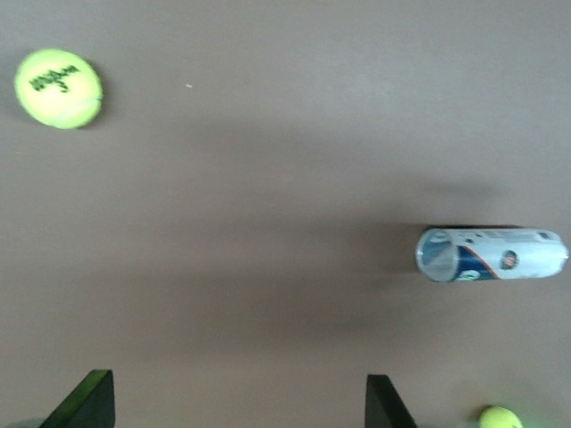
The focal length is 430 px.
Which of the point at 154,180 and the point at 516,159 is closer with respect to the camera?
the point at 154,180

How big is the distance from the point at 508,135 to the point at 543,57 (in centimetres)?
10.7

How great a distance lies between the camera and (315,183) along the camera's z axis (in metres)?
0.536

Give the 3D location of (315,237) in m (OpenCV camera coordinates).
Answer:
(0.038, 0.032, 0.558)

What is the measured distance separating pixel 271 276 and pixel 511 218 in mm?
391

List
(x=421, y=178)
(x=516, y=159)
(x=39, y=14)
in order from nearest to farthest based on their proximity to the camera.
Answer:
(x=39, y=14) → (x=421, y=178) → (x=516, y=159)

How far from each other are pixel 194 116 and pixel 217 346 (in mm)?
296

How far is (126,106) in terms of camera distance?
0.438m

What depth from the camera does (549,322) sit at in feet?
2.541

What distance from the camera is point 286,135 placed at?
506 mm

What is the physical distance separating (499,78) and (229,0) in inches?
14.62

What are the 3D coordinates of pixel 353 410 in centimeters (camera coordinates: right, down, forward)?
(11.0, 31.6, 67.3)

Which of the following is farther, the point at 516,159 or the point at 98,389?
the point at 516,159

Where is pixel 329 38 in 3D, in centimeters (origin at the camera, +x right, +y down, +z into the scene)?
(4.9, -19.7, 49.1)

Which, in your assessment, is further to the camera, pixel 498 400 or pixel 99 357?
pixel 498 400

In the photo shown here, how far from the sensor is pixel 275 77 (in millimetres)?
483

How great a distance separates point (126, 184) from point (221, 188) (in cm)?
10.5

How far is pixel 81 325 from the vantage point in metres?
0.485

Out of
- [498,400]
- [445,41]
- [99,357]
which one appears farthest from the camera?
[498,400]

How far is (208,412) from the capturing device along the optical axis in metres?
0.580

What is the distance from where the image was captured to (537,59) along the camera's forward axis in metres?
0.597

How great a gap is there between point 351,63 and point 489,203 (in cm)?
30.8

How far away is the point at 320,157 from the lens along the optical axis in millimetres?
529
